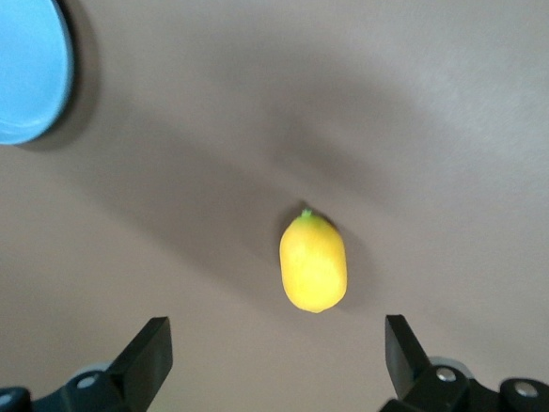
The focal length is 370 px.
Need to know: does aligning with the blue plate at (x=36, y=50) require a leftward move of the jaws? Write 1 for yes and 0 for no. 1
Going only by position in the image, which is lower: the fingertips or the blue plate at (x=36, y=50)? The fingertips are lower in the image.
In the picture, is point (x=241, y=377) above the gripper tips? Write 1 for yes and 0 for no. 0.
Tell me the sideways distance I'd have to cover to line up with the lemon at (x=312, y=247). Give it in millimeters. Should be 20mm right.
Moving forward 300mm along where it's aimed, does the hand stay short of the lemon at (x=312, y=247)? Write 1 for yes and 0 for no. 0
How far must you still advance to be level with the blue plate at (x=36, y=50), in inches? Estimated 8.7in.
